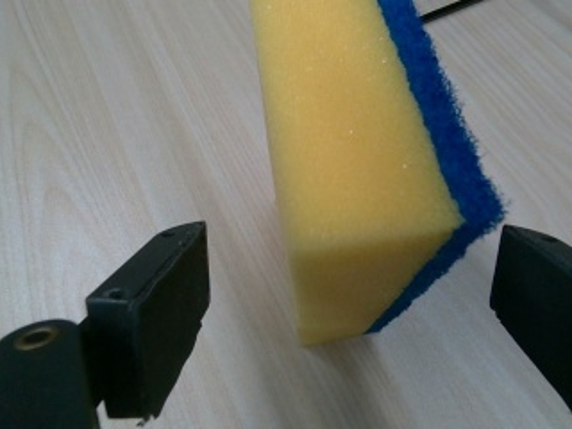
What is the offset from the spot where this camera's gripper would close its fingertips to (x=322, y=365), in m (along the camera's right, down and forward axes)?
(-0.002, 0.053, 0.041)

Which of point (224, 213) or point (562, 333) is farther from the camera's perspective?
point (224, 213)

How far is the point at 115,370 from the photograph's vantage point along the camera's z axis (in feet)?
0.222

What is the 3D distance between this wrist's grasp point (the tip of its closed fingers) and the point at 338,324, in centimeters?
3.6

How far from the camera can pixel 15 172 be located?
19.6 cm

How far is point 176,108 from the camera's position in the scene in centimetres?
20.9

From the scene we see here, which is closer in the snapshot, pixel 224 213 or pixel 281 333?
pixel 281 333

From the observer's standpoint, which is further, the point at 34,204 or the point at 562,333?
the point at 34,204

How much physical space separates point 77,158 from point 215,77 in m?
0.082

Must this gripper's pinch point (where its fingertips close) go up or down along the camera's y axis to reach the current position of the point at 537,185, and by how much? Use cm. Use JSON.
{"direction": "up", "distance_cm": 2.1}

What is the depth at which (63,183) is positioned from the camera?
0.631 feet

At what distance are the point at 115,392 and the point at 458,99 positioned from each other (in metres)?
0.205

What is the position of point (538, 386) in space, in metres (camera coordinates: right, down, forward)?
(0.098, 0.067, 0.144)

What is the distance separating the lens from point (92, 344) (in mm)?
67

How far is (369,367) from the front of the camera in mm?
151

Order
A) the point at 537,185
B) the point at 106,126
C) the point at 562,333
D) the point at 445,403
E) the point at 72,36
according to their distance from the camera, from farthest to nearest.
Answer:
the point at 72,36
the point at 106,126
the point at 537,185
the point at 445,403
the point at 562,333

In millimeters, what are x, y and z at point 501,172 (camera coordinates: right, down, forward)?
(106, -21, 184)

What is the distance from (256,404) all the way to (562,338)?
111mm

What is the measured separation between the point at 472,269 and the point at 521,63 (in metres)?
0.132

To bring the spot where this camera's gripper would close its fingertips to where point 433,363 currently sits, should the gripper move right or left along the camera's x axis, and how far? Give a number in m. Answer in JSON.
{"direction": "right", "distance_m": 0.042}

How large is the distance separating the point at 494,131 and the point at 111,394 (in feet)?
0.660

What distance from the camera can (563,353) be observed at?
0.071m

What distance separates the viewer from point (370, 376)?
14.9 centimetres

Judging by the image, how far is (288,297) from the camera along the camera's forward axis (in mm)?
164

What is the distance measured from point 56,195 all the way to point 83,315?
0.061 metres

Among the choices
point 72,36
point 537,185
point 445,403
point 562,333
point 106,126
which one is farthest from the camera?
point 72,36

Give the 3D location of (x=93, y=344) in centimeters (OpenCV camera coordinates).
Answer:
(-3.2, 2.2, 6.7)
